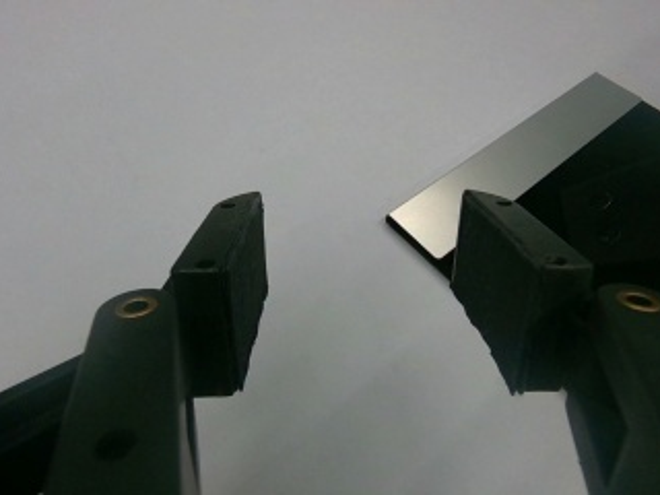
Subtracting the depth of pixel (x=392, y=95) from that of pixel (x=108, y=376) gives -17 centimeters.
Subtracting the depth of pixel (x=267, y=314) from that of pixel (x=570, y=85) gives 8 centimeters.
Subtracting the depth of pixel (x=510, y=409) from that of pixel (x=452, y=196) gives 5 centimeters.
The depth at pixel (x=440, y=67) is 25 centimeters.
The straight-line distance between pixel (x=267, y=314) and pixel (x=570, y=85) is 21 centimeters.
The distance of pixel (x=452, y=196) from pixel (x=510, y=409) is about 9 centimeters.
